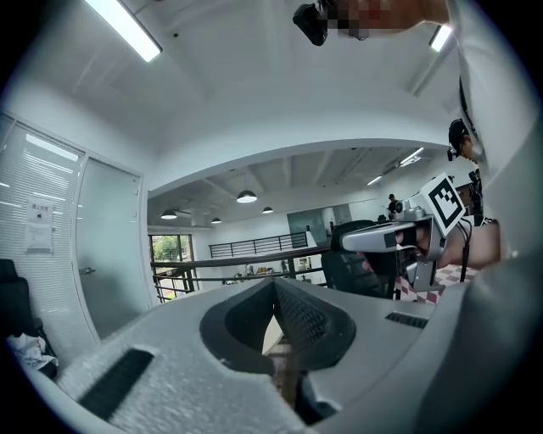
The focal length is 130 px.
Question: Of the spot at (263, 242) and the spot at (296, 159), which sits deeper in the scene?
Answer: the spot at (263, 242)

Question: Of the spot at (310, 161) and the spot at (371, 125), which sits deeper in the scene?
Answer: the spot at (310, 161)

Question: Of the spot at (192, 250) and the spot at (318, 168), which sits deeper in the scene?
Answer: the spot at (192, 250)

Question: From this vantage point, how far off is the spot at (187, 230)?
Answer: 594 cm

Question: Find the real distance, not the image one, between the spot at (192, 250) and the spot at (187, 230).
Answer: 140 cm

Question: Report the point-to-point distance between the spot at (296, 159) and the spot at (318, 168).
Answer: 142 cm

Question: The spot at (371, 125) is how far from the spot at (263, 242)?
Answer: 709 cm

